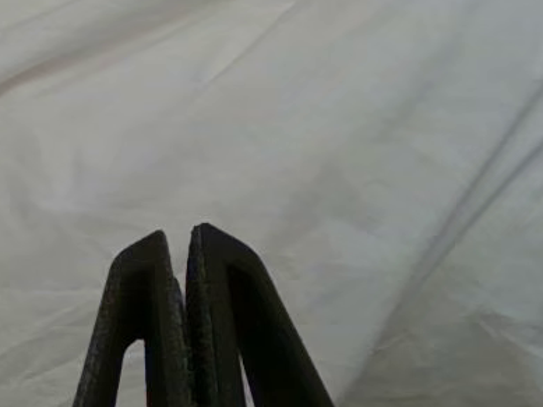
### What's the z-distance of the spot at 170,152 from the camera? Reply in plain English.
The depth at the spot at 170,152 is 40.5 centimeters.

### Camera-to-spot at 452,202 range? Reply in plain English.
Seen from the camera, the spot at 452,202 lies at a depth of 42.0 centimeters.

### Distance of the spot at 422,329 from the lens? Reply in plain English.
Relative to the camera, the spot at 422,329 sits at a depth of 44.6 centimeters.

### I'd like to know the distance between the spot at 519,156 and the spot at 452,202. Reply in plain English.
The spot at 519,156 and the spot at 452,202 are 3.7 centimeters apart.

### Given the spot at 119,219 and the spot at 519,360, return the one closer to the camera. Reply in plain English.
Comparing how far the spot at 119,219 and the spot at 519,360 are from the camera, the nearer is the spot at 119,219.

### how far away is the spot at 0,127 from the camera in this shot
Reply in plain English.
The camera sees the spot at 0,127 at a depth of 40.6 centimeters.

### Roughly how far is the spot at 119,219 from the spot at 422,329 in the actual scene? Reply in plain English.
Measured in 3D, the distance from the spot at 119,219 to the spot at 422,329 is 15.5 centimeters.

